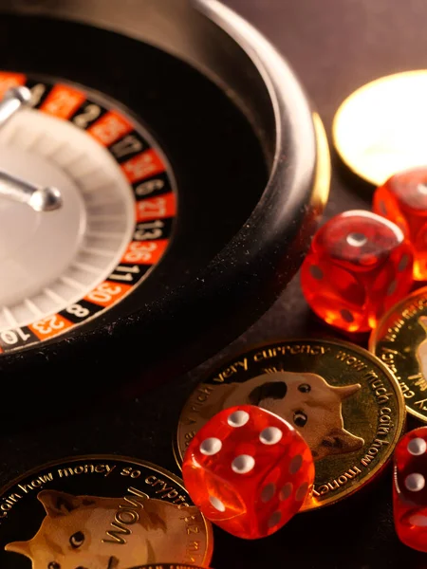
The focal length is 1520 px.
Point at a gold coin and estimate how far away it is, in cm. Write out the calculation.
Pixel: (313, 406)
Opposite edges: (205, 379), (400, 431)
Apparent span = √((400 - 205)² + (431 - 379)²) = 202 px
Real span ≈ 3.5 cm
Distance = focal length × real span / apparent span = 1520 × 3.5 / 202 = 26.3 cm
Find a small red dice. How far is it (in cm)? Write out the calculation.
Pixel: (248, 471)
Opposite edges: (213, 417), (283, 524)
Apparent span = √((283 - 213)² + (524 - 417)²) = 128 px
Real span ≈ 2.0 cm
Distance = focal length × real span / apparent span = 1520 × 2.0 / 128 = 23.8 cm
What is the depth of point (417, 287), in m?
0.291
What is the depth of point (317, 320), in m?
0.284
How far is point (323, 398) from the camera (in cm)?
26.2
